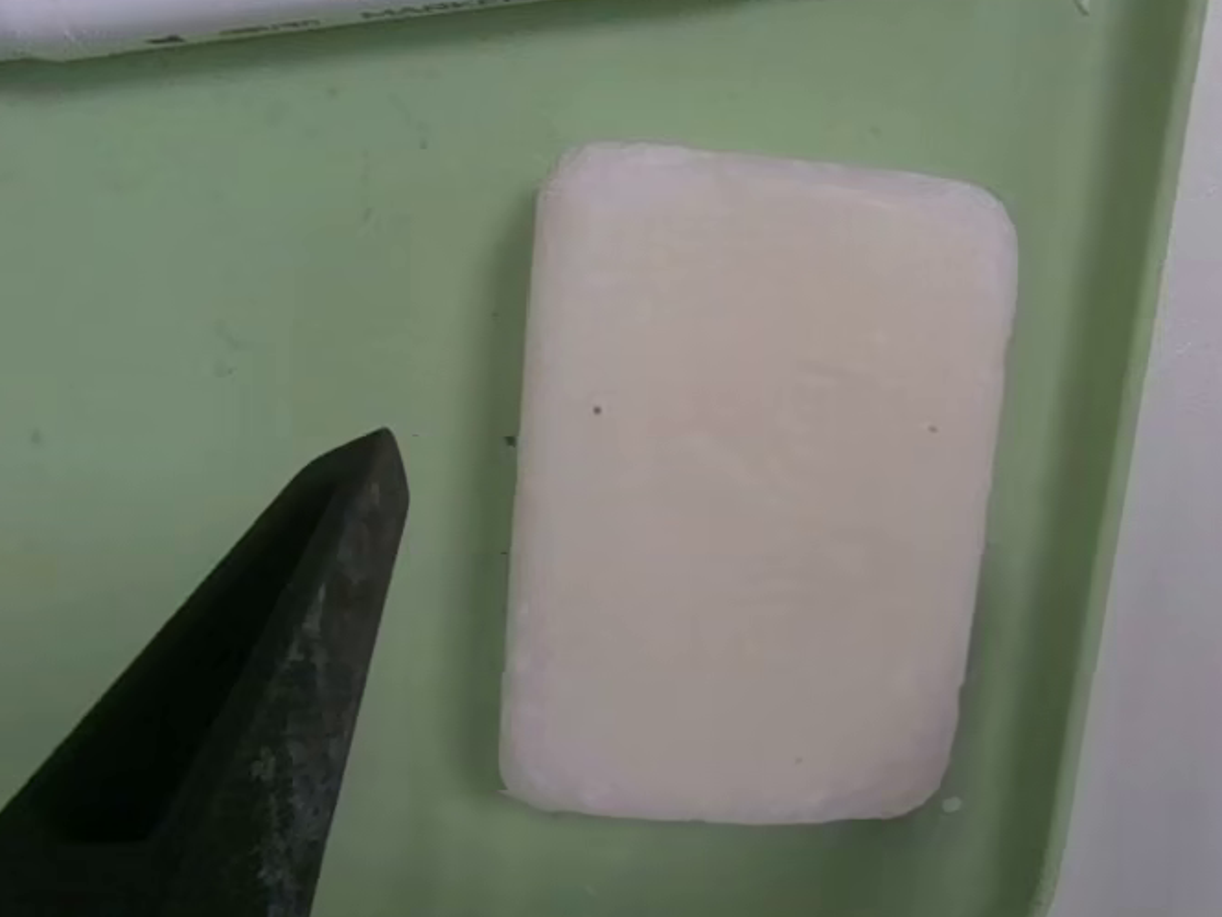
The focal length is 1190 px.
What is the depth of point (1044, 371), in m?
0.176
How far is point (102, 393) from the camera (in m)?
0.163
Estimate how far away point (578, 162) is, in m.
0.141
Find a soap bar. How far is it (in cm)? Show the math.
Position in the image: (755, 485)
Edge pixels: (724, 824), (784, 160)
Size in pixels = √((784 − 724)² + (824 − 160)²) = 667 px
Physical size ≈ 8.4 cm
Depth = focal length × physical size / size in pixels = 1190 × 8.4 / 667 = 15.0 cm
